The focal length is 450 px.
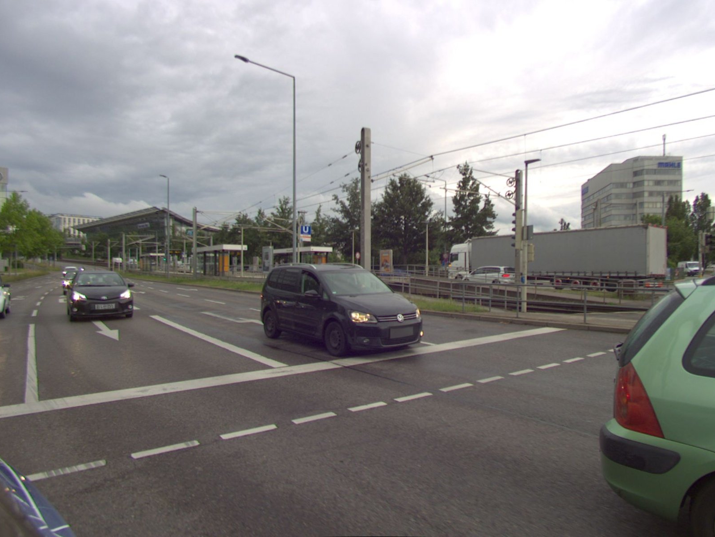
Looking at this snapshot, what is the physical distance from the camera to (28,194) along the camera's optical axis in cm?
6468

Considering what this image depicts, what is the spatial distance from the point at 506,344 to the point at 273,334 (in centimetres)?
500

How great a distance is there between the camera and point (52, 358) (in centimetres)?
824

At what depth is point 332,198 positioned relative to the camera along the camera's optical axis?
66.0 metres

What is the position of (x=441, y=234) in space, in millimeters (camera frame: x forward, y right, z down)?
(49879, 9513, -3742)

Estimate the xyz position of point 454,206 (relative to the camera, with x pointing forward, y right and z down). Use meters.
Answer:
(47.48, 10.50, -6.52)

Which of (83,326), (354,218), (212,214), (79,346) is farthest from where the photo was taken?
(354,218)

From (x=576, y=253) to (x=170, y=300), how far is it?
24.9 m

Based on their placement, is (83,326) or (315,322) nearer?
(315,322)

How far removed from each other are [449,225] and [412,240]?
26.2 ft

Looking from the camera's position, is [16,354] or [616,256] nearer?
[16,354]

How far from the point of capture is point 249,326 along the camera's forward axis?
12.4m

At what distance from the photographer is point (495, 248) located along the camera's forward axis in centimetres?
3439

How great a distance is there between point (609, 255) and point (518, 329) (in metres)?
20.3

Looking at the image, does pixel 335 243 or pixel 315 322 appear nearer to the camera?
pixel 315 322

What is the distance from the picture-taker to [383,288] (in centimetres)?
917

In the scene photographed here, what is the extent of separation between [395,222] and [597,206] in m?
22.3

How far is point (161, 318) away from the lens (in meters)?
14.8

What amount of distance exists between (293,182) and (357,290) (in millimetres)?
15173

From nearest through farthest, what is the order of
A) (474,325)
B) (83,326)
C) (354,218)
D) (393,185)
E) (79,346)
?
(79,346), (474,325), (83,326), (393,185), (354,218)

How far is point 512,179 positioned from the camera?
28.3 m

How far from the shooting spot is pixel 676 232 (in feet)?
84.9

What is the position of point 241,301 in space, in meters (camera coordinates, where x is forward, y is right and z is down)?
(21.91, -5.60, 1.54)
